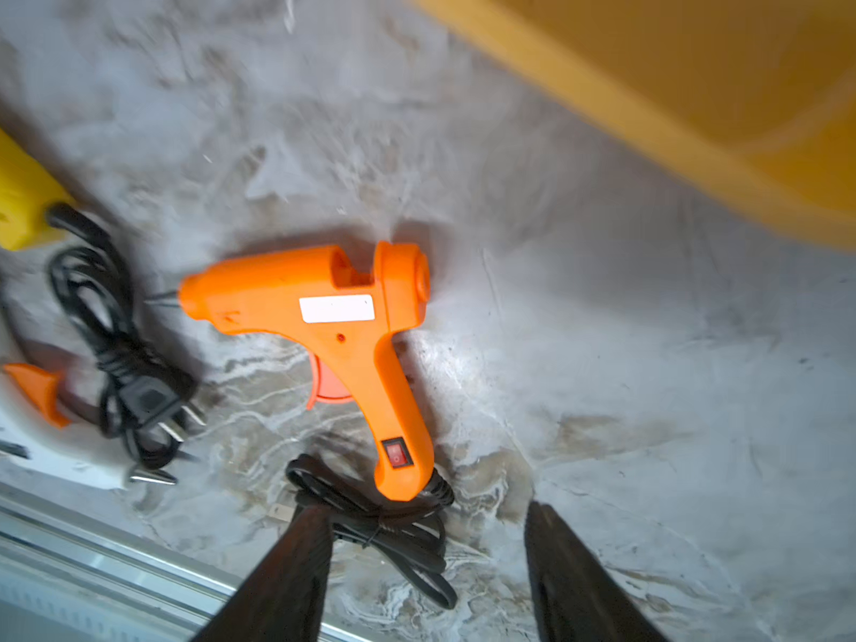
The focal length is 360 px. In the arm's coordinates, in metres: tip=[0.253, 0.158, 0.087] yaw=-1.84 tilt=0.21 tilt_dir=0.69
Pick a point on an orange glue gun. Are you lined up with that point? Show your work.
Orange glue gun: at (299, 295)
Where the gripper would land: (460, 378)
Error right in the image ≈ -0.061 m
Error up in the image ≈ 0.040 m
Image right, in the arm's axes = (cos(yaw), sin(yaw)) = (cos(-1.84), sin(-1.84)) = (-0.266, -0.964)
Image up, in the arm's axes = (-sin(yaw), cos(yaw)) = (0.964, -0.266)
Move = error right * image right + error up * image up = -0.061 * (-0.266, -0.964) + 0.040 * (0.964, -0.266) = (0.055, 0.048) m
New position = tip + move = (0.253, 0.158) + (0.055, 0.048) = (0.308, 0.206) m
Length of the move = sqrt(0.055^2 + 0.048^2) = 0.073 m
Lined up (within 0.02 m)? 0.073 >= 0.02, so no
